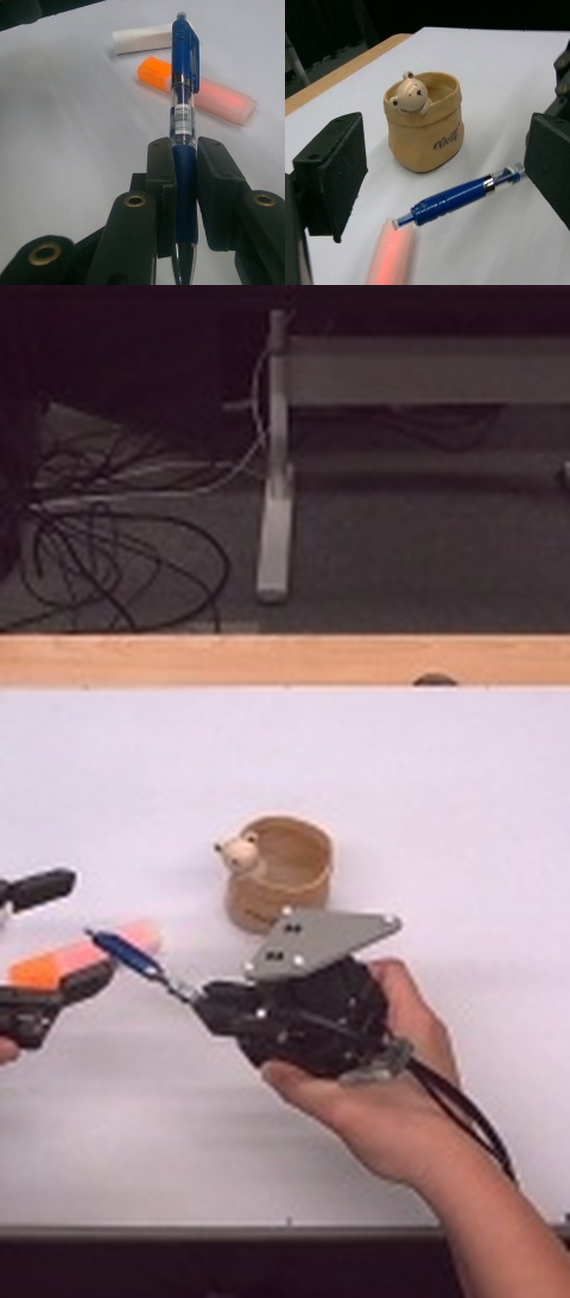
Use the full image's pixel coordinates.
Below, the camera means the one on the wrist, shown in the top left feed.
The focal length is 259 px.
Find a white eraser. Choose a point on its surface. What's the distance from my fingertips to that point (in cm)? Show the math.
Where the fingertips would meet: pixel (176, 157), depth ≈ 11.2 cm
White eraser: pixel (144, 38), depth ≈ 27.9 cm
Forward = object depth - fingertip depth = 27.9 - 11.2 = 16.7 cm
Right of the fingertips ≈ -2.2 cm
Down from the fingertips ≈ -11.9 cm
Total distance = √(forward² + right² + down²) = √(16.7² + (-2.2)² + (-11.9)²) = 20.6 cm
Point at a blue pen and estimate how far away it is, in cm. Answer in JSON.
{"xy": [183, 89], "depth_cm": 10.8}
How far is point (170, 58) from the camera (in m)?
0.281
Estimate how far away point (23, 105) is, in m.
0.251
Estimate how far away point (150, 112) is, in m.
0.233
